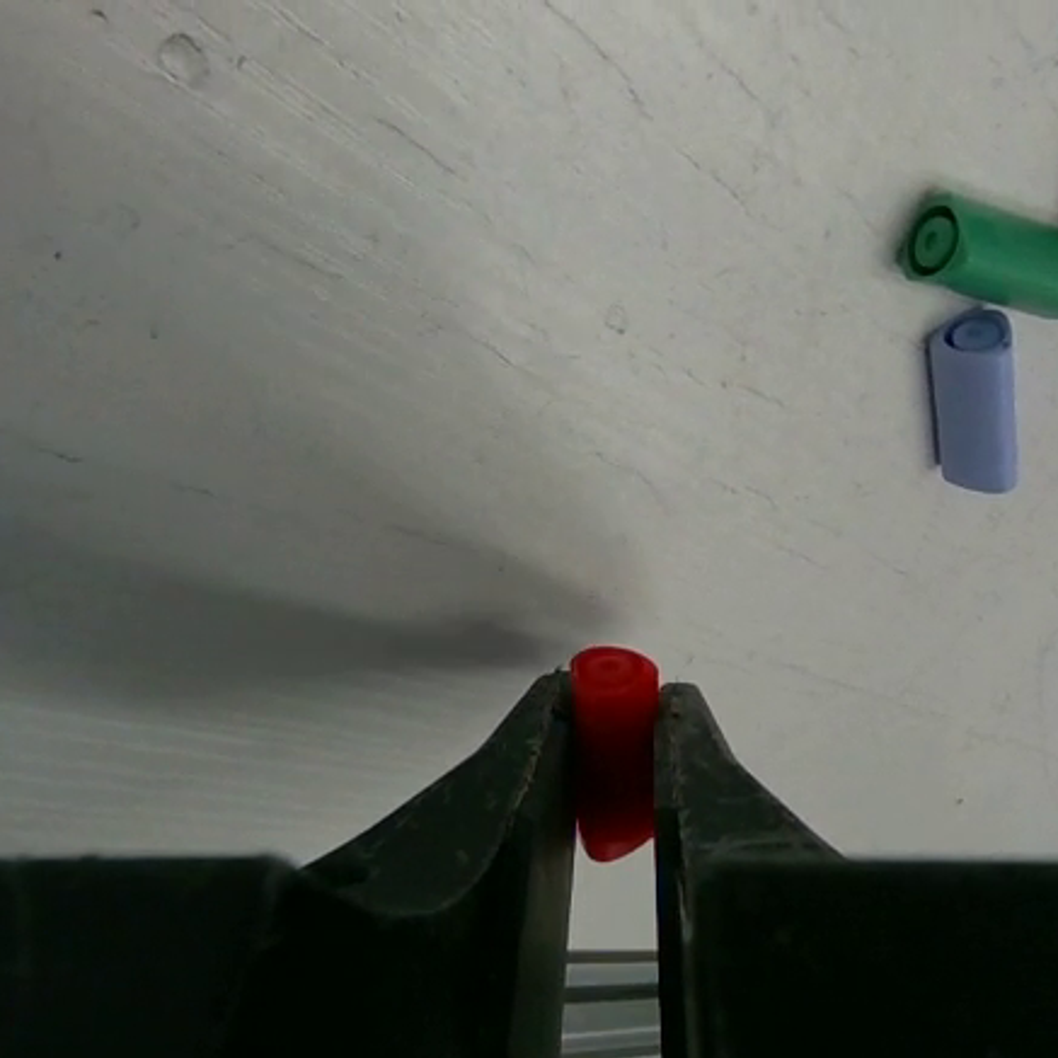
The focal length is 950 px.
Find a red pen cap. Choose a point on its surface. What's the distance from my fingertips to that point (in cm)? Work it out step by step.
Where the fingertips would meet: pixel (620, 697), depth ≈ 14.9 cm
Red pen cap: pixel (613, 739), depth ≈ 13.2 cm
Forward = object depth - fingertip depth = 13.2 - 14.9 = -1.7 cm
Right of the fingertips ≈ 0.0 cm
Down from the fingertips ≈ 0.4 cm
Straight-line distance = sqrt(forward^2 + right^2 + down^2) = sqrt((-1.7)^2 + 0.0^2 + 0.4^2) = 1.7 cm
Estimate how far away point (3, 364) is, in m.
0.095
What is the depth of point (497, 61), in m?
0.096
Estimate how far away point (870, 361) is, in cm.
14.5
